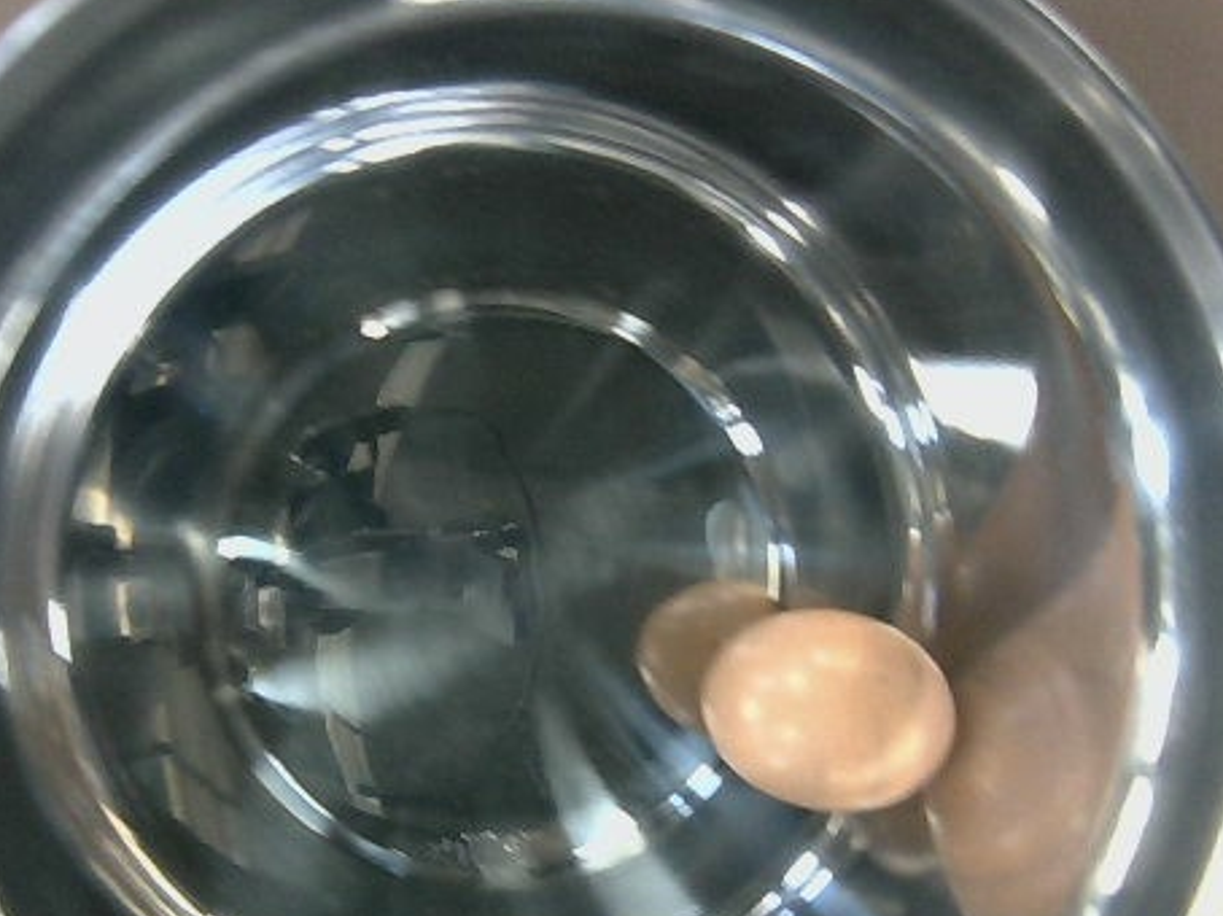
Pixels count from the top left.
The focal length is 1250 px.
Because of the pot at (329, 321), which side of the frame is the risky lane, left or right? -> left
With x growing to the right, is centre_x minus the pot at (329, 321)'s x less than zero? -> no
